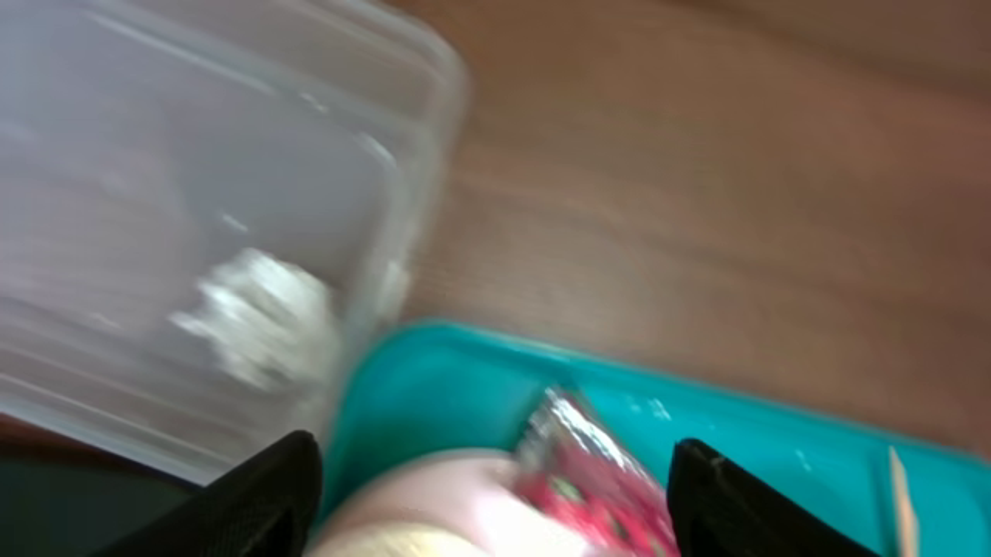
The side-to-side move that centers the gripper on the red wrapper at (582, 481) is 4.2 centimetres to the right.
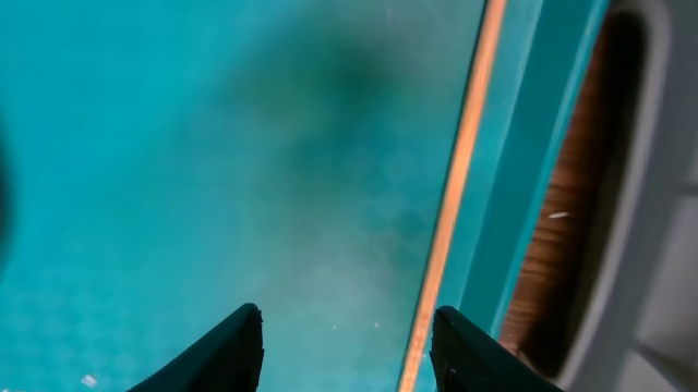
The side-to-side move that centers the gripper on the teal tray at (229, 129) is 4.8 centimetres to the left.
